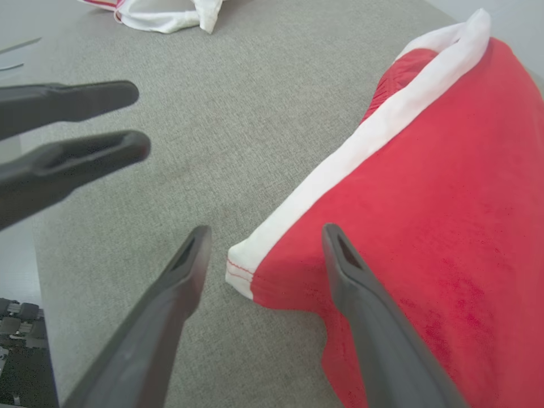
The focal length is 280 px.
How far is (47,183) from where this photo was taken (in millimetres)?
87

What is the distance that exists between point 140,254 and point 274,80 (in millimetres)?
174

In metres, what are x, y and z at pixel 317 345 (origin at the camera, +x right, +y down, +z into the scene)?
(0.023, 0.073, 0.136)

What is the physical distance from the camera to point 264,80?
24.2 centimetres

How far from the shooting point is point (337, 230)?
0.341 ft

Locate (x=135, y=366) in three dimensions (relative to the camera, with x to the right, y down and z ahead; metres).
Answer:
(-0.030, 0.036, 0.058)

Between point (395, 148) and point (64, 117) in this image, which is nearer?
point (64, 117)

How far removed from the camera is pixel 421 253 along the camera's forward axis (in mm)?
128

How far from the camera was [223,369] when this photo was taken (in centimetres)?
13.8

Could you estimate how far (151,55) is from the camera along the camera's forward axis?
0.923ft

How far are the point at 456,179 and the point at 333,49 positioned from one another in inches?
6.99

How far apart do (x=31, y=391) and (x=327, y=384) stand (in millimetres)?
417

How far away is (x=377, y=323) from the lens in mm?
66

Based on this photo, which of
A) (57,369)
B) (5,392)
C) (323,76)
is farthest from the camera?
(5,392)

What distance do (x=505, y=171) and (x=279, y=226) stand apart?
120 mm

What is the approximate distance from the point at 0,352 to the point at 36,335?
0.129 ft

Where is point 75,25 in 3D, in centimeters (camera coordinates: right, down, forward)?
(-24.2, -22.0, 34.9)

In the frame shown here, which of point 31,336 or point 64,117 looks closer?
point 64,117

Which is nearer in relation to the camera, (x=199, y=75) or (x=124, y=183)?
(x=124, y=183)

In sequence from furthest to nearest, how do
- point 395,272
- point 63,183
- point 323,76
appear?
point 323,76 → point 395,272 → point 63,183

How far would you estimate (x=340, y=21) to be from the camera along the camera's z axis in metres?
0.287

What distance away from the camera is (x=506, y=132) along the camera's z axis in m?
0.147

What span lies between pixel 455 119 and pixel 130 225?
0.707 feet
